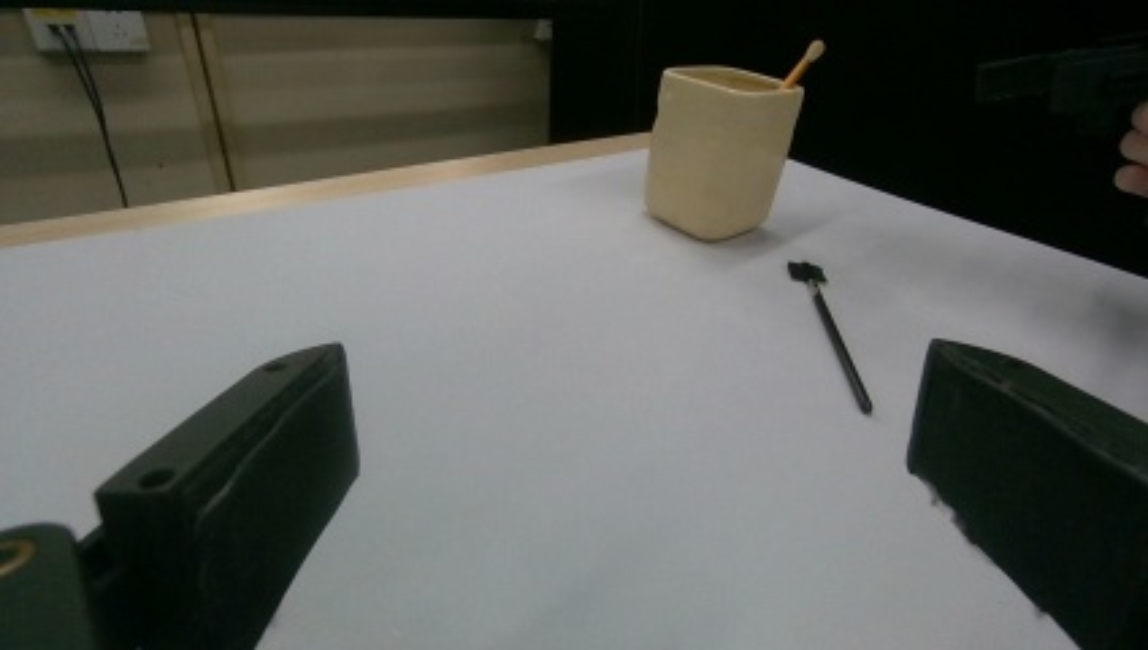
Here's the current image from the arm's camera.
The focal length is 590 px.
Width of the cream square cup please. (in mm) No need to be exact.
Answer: 99 millimetres
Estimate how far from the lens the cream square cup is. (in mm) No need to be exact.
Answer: 400 millimetres
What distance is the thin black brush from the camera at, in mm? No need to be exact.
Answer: 344 millimetres
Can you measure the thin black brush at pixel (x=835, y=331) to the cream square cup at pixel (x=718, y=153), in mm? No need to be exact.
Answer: 145 millimetres
